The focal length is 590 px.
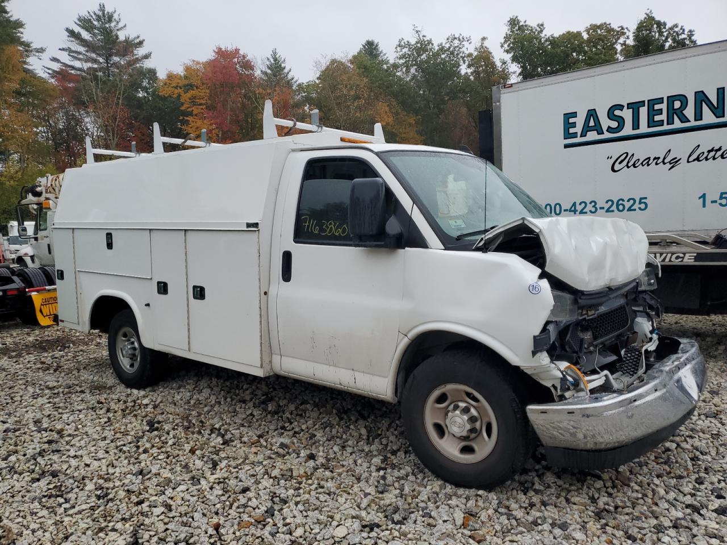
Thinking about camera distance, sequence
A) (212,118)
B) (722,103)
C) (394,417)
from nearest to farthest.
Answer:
1. (394,417)
2. (722,103)
3. (212,118)

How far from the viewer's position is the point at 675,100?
6.44 m

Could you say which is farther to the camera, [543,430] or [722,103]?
[722,103]

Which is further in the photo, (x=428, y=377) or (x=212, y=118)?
(x=212, y=118)

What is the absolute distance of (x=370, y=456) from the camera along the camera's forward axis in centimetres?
418

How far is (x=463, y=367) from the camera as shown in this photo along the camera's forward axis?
11.3 ft

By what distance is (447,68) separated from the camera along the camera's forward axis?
128ft

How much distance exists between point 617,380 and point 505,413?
2.63ft

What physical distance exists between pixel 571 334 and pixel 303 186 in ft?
7.05

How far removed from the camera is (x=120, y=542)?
3.21 m

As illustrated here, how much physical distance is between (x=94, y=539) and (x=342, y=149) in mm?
2871

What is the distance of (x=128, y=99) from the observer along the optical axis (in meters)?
38.0

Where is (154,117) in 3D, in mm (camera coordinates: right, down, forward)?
(-13681, -10117, 38281)

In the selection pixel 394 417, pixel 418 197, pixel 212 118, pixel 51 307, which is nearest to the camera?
pixel 418 197

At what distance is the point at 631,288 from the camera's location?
4.00 metres

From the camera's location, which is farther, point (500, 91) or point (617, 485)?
point (500, 91)

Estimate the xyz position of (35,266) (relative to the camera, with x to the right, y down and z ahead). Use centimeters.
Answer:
(-624, -11, 1114)

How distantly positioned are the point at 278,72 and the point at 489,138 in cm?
3074

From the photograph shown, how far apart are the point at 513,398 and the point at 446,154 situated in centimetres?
199

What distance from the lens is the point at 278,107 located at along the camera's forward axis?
29.1 metres

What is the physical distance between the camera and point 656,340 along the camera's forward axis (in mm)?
4113

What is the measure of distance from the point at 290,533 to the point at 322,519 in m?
0.21

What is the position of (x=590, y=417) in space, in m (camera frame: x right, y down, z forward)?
(1.19, 0.76, 3.07)
